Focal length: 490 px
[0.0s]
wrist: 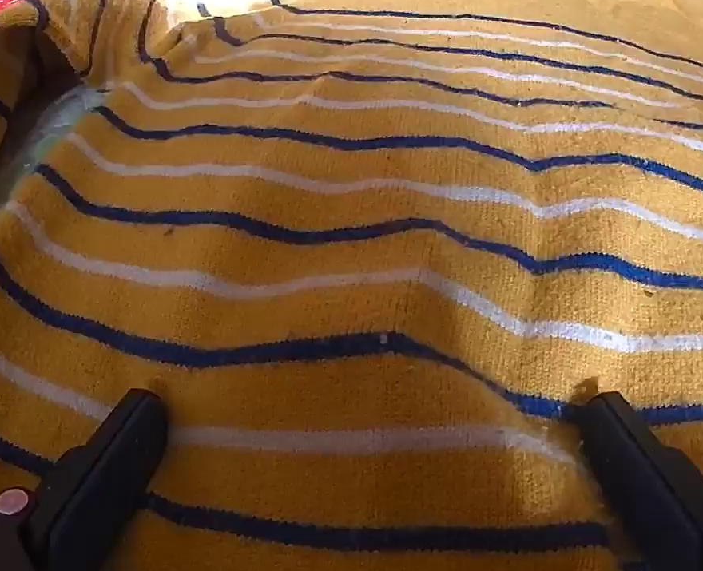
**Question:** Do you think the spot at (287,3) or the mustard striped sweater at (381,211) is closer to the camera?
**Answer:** the mustard striped sweater at (381,211)

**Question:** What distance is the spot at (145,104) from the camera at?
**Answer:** 0.175 m

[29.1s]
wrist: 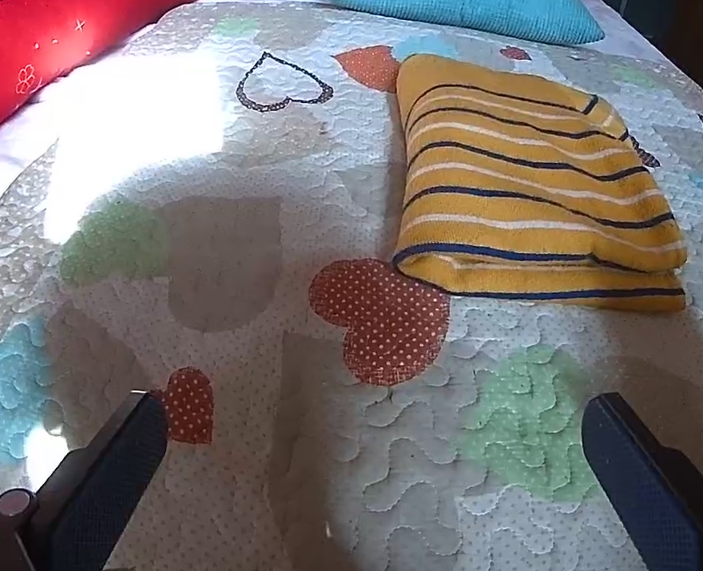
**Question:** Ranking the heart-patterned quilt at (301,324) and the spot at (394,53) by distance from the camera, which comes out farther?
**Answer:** the spot at (394,53)

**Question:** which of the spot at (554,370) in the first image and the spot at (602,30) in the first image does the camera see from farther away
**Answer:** the spot at (602,30) in the first image

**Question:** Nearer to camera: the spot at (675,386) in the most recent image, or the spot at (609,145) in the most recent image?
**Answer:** the spot at (675,386) in the most recent image

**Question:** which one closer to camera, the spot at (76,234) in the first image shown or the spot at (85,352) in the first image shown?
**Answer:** the spot at (85,352) in the first image shown

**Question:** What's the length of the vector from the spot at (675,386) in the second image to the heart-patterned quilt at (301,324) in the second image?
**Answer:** 0.237 m

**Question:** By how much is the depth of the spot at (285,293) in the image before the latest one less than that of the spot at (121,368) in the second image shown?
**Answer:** 0.132 m

